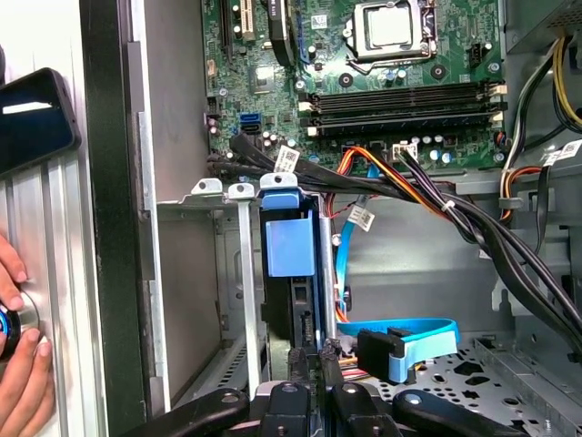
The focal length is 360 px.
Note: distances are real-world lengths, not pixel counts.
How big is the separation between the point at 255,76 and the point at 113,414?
26.2 centimetres

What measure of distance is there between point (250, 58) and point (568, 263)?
314 mm

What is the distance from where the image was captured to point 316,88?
302 millimetres

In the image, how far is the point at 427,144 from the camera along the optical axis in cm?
29.1

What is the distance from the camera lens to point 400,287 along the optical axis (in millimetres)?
315

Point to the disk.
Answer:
(289, 247)

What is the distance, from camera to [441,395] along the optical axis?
233 millimetres

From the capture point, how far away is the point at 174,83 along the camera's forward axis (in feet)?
0.82

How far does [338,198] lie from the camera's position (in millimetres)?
270

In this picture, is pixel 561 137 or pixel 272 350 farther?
pixel 561 137

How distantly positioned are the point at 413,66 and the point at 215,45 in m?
0.17

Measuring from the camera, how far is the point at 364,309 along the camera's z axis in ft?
1.05

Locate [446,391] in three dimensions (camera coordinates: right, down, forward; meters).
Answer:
(0.102, 0.111, 0.235)

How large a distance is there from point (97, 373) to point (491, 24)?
1.543 ft

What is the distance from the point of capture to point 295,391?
10.8cm

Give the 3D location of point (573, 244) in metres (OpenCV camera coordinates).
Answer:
(0.226, 0.018, 0.285)

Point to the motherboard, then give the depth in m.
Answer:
[364,74], 0.297 m

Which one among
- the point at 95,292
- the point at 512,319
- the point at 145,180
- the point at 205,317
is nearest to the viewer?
the point at 145,180

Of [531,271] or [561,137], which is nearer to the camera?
[531,271]
